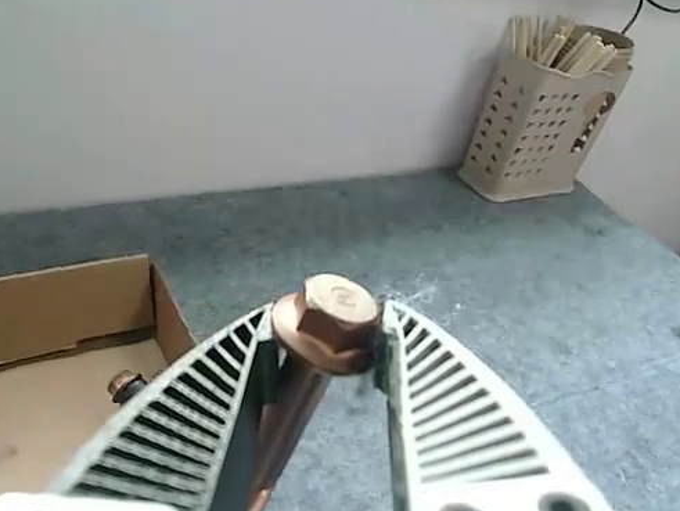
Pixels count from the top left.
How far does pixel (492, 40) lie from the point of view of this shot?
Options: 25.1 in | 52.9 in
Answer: 25.1 in
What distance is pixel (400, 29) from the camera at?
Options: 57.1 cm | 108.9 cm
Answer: 57.1 cm
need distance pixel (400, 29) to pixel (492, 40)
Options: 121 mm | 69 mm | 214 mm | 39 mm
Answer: 121 mm
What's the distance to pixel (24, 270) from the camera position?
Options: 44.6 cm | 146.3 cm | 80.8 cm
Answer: 44.6 cm
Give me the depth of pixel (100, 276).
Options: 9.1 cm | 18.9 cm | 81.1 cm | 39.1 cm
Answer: 39.1 cm
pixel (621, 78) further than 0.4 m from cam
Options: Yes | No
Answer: Yes
